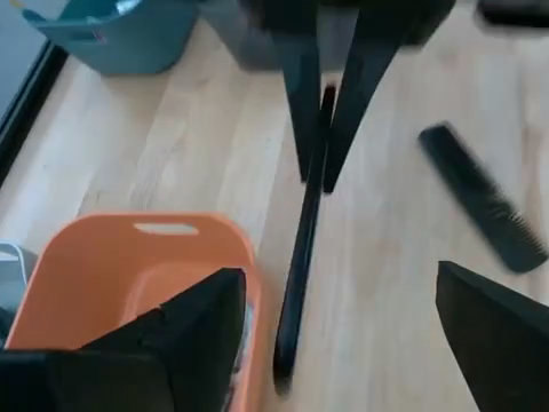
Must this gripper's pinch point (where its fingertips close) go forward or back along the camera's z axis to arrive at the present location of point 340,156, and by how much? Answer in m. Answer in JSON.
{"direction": "forward", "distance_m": 0.036}

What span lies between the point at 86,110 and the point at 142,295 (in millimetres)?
236

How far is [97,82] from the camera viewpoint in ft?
1.435

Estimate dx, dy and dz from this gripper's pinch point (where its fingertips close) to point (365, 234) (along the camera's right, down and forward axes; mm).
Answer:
(48, 1, 162)

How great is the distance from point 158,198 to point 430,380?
261 mm

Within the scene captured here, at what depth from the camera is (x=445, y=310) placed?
0.311 feet

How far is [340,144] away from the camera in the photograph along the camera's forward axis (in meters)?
0.143

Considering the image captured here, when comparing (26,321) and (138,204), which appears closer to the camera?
(26,321)

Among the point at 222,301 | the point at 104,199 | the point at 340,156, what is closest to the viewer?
the point at 222,301

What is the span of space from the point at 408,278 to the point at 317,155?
147 mm

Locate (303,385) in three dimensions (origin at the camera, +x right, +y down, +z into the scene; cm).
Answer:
(2.0, 11.8, 24.2)

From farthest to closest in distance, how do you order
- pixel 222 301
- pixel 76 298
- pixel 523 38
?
1. pixel 523 38
2. pixel 76 298
3. pixel 222 301

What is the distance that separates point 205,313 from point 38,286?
215 mm

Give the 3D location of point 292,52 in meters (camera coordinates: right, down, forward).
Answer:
(0.007, -0.056, 0.135)

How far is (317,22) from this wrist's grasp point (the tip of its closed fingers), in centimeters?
8.9

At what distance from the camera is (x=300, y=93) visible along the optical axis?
0.459 ft

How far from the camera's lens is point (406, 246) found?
0.258 meters

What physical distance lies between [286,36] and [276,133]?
0.201 meters

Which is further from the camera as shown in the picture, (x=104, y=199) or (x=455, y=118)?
(x=104, y=199)

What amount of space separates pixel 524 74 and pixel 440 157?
0.103 metres

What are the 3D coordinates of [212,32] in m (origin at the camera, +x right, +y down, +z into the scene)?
(-0.068, -0.191, 0.416)

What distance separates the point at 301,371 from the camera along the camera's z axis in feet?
0.806

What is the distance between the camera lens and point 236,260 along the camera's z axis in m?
0.266

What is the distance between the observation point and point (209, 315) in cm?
7.8

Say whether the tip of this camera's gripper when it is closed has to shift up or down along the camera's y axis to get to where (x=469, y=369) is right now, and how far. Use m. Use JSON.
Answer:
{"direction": "down", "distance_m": 0.018}

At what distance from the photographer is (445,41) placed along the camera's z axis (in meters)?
0.318

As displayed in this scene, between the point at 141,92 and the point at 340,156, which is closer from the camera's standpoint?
the point at 340,156
